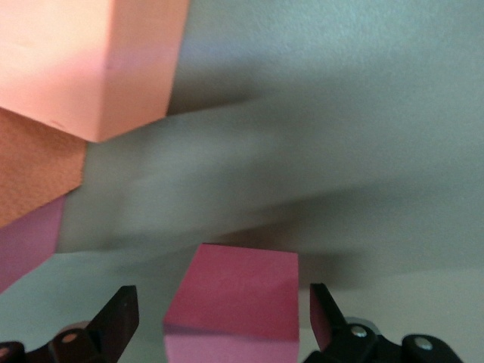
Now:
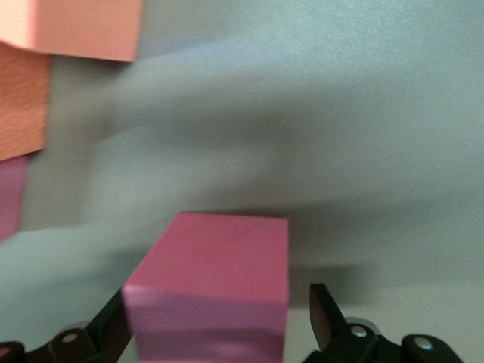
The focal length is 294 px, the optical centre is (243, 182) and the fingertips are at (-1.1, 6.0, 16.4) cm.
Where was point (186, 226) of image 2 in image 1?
[209, 259]
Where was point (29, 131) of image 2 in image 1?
[71, 172]
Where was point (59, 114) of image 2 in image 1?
[96, 156]
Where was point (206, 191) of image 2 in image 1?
[225, 222]
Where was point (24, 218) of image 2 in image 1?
[62, 242]
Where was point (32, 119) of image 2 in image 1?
[73, 163]
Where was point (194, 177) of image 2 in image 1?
[216, 211]
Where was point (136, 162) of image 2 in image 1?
[165, 198]
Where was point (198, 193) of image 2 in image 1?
[219, 224]
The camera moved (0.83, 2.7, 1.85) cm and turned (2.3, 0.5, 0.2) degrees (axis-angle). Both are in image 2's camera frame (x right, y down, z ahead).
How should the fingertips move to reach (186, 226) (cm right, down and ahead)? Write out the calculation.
In image 1: (209, 259)
Lens distortion: small
Corrected for the turn = (209, 259) rotated by (-2.3, -0.5, -0.2) degrees = (206, 272)
Shift in y = 272 − 226 = 46 px
Pixels from centre = 272 − 182 = 90 px
Depth = (focal length × move down − pixels from centre × move ahead) / shift = (294 × 2.7 − 90 × 1.85) / 46 = (793.8 − 166.5) / 46 = 627.3 / 46 = 13.6 cm
Right of the camera = (x − centre x) × depth / focal length = (186 − 243) × 13.6 / 294 = -2.6 cm
Down from the camera = (y − centre y) × depth / focal length = (226 − 182) × 13.6 / 294 = 2.0 cm
From the fingertips = (right, down, depth) − fingertips = (-2.6, 2.0, 13.6) − (-1.1, 6.0, 16.4) = (-1.5, -4.0, -2.8) cm
If I closed now, would that point be between the fingertips? no
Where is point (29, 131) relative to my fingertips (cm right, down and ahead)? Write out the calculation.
In image 1: (71, 172)
Lens distortion: small
Corrected for the turn = (71, 172) rotated by (-2.3, -0.5, -0.2) degrees = (68, 184)
Shift in y = 184 − 131 = 53 px
Pixels from centre = 184 − 182 = 2 px
Depth = (focal length × move down − pixels from centre × move ahead) / shift = (294 × 2.7 − 2 × 1.85) / 53 = (793.8 − 3.7) / 53 = 790.1 / 53 = 14.9 cm
Right of the camera ≈ -11.0 cm
Down from the camera ≈ -2.6 cm
From the fingertips = (right, down, depth) − fingertips = (-11.0, -2.6, 14.9) − (-1.1, 6.0, 16.4) = (-9.9, -8.6, -1.5) cm
If I closed now, would that point be between the fingertips? no
